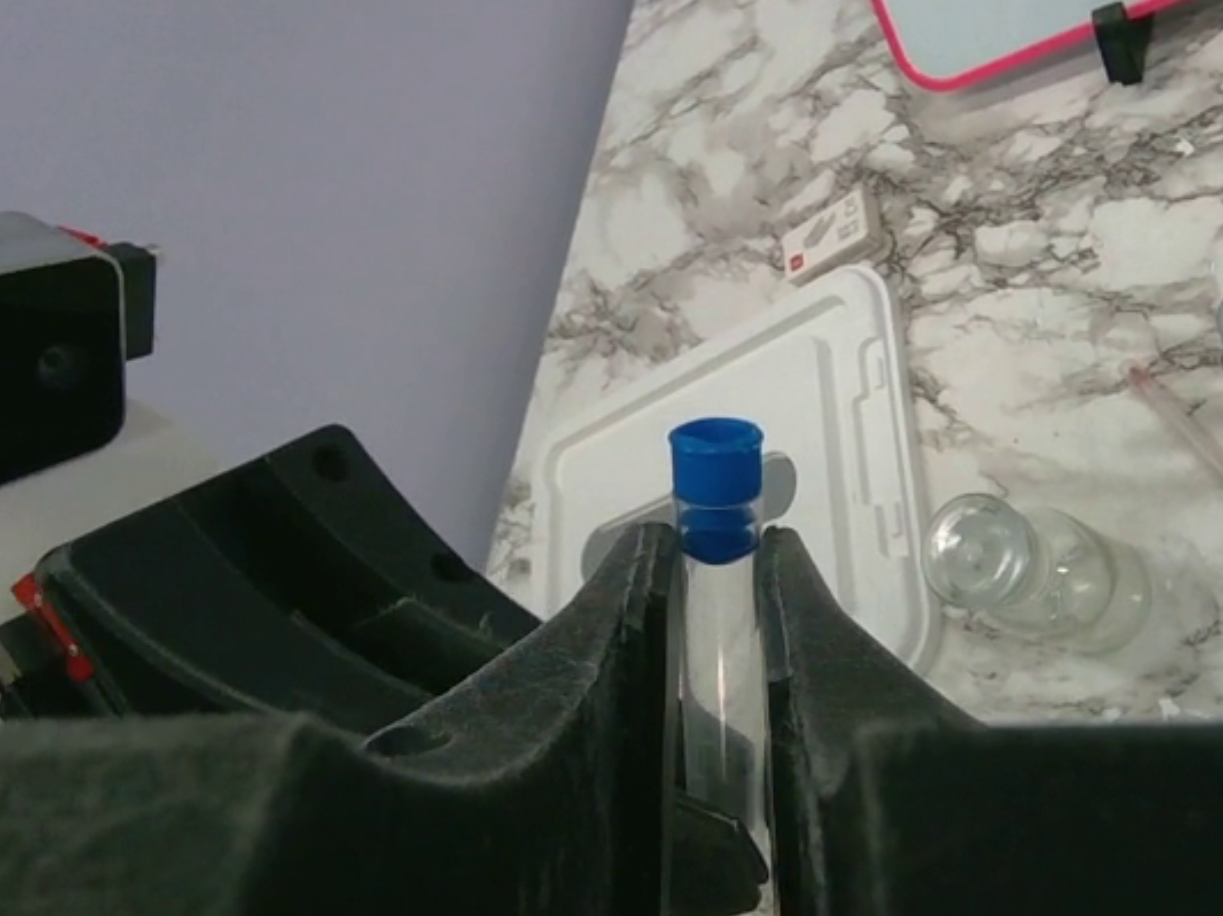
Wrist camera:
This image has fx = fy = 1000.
Would a 2.3 cm slot accommodate the blue cap located at column 712, row 441 widthwise? (Y/N)
Y
Work out how far the blue cap located at column 712, row 441 is from the camera's viewpoint. I need it in centimetres.
Its depth is about 13.7 cm.
